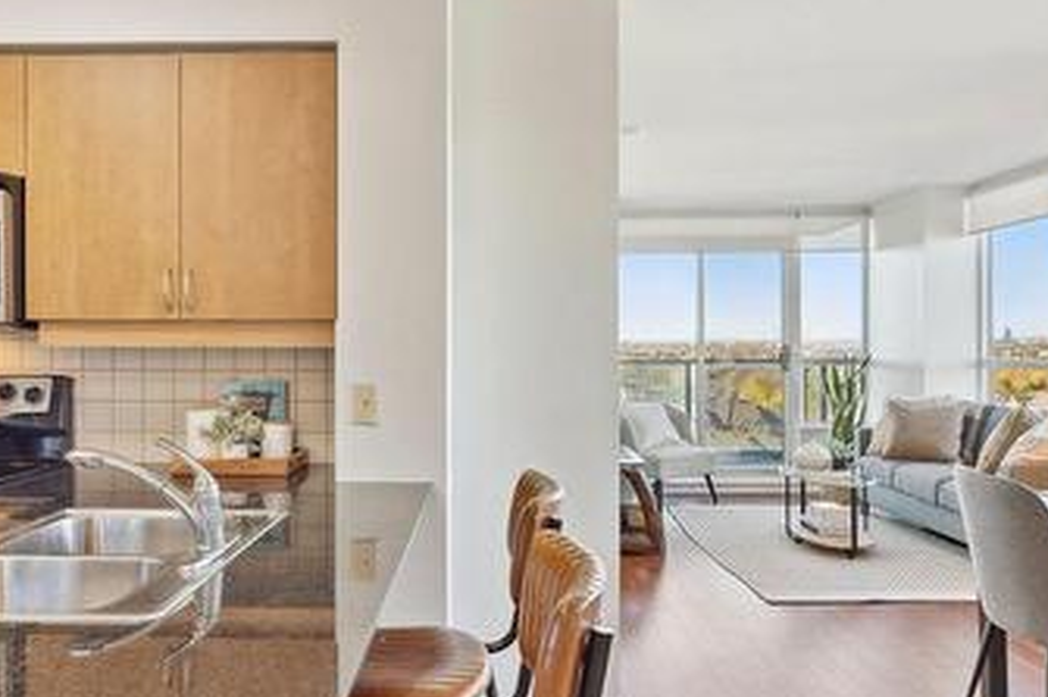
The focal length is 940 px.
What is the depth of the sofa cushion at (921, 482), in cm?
589.1
